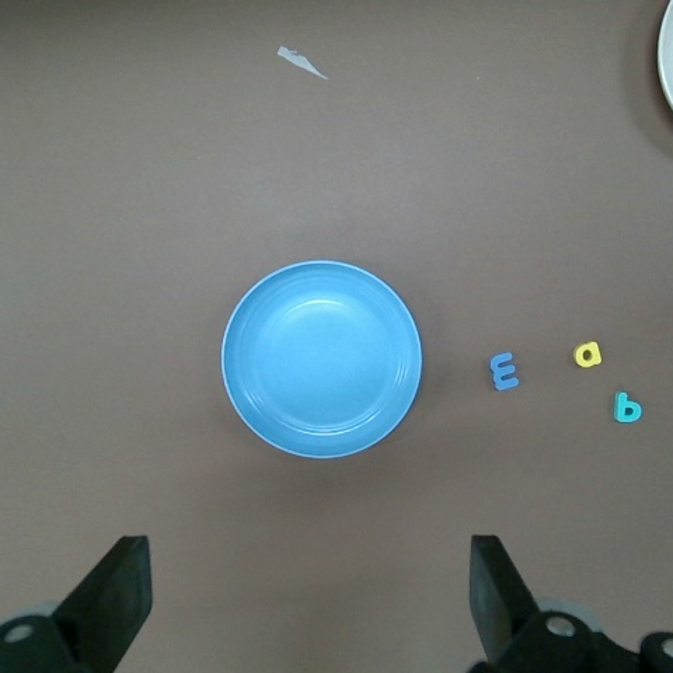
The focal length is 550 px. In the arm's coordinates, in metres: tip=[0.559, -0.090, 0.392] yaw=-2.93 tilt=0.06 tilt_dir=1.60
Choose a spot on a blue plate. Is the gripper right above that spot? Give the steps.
Blue plate: at (321, 358)
Where the gripper would land: (340, 347)
Gap right in the image ≈ -0.020 m
Gap up in the image ≈ -0.011 m
Image right, in the arm's axes = (cos(yaw), sin(yaw)) = (cos(-2.93), sin(-2.93)) = (-0.978, -0.210)
Image up, in the arm's axes = (-sin(yaw), cos(yaw)) = (0.210, -0.978)
Move = gap right × image right + gap up × image up = -0.020 × (-0.978, -0.210) + (-0.011) × (0.210, -0.978) = (0.017, 0.015) m
Goal = tip + move = (0.559, -0.090) + (0.017, 0.015) = (0.576, -0.075) m
Length of the move = √(0.017² + 0.015²) = 0.023 m
Lined up (within 0.02 m)? 0.023 ≥ 0.02, so no
